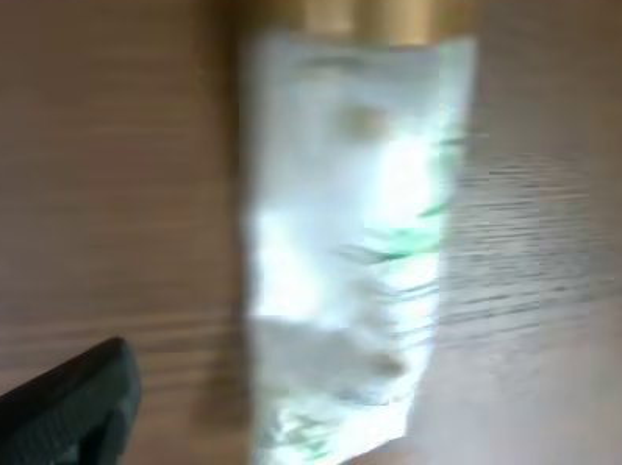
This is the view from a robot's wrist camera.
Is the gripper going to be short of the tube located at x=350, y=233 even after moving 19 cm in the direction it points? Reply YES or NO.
NO

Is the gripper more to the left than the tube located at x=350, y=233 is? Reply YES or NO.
NO

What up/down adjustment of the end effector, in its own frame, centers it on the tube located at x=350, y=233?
2.1 cm down

